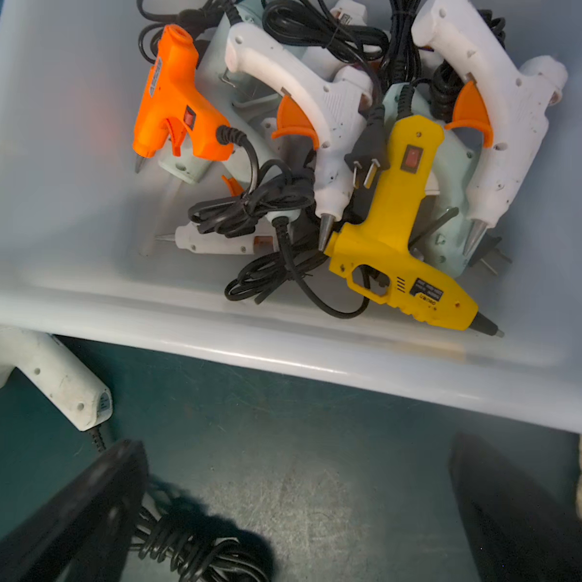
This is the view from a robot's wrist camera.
**Using the usual image convention with the origin at the top-left corner, which has a smaller row index: the yellow gun @ <371, 243> or the orange gun @ <177, 112>?**
The orange gun.

**If the orange gun @ <177, 112> were nudged slightly leftward in the image, would it get farther sideways from the yellow gun @ <371, 243>?**
Yes.

**If a person has spotted the yellow gun @ <371, 243>, is looking leftward in the picture the right advice for finding the orange gun @ <177, 112>?**
Yes.

